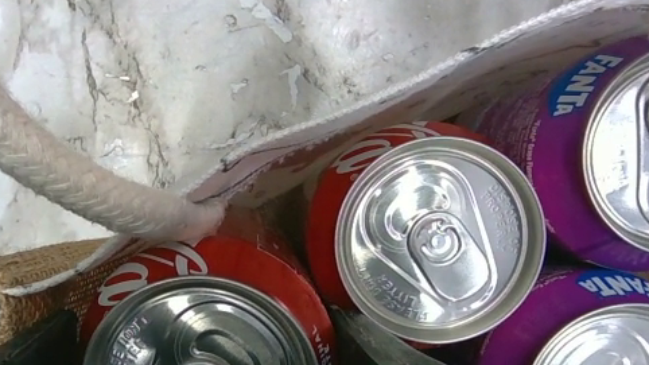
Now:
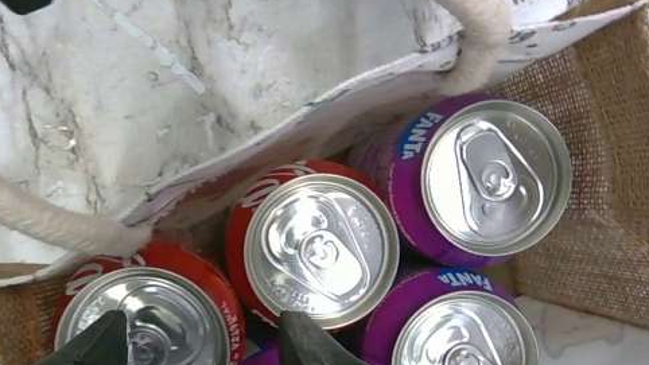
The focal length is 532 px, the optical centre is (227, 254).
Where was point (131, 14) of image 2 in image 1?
out of view
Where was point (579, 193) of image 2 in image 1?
out of view
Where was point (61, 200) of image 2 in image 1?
[119, 160]
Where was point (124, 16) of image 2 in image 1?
out of view
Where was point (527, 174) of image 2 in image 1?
out of view
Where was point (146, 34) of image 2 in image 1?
out of view
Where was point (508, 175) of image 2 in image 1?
out of view
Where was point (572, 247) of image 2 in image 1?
out of view
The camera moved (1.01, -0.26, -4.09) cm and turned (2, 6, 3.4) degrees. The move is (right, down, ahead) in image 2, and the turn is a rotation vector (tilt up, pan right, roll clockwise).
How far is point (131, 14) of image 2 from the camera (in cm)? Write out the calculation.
In image 1: out of view, so can't triangulate
Depth by eye ≈ 28.6 cm
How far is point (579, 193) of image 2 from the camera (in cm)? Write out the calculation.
In image 1: out of view, so can't triangulate
Depth by eye ≈ 18.0 cm
